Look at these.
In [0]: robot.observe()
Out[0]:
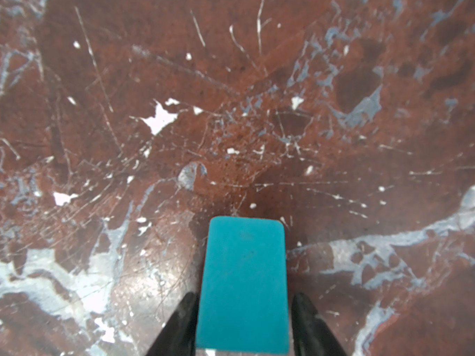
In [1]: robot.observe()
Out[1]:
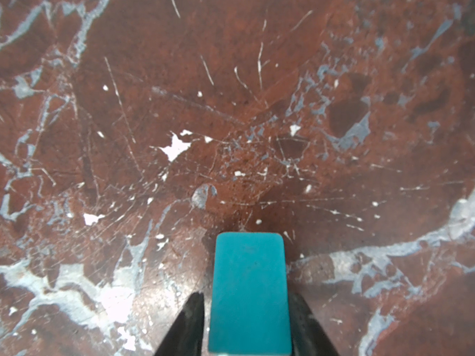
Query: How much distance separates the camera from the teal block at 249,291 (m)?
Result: approx. 0.091 meters
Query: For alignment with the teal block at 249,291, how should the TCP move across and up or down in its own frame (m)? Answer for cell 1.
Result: right by 0.003 meters and up by 0.007 meters
